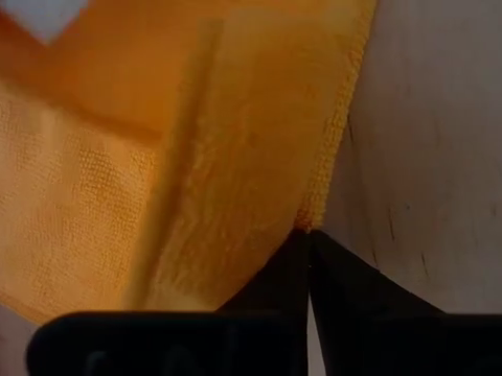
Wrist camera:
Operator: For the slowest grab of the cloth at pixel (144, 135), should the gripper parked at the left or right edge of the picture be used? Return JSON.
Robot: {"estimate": "right"}
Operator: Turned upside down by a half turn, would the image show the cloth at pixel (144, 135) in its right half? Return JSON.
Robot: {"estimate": "yes"}
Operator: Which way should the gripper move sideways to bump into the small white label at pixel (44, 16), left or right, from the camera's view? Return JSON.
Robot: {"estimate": "left"}
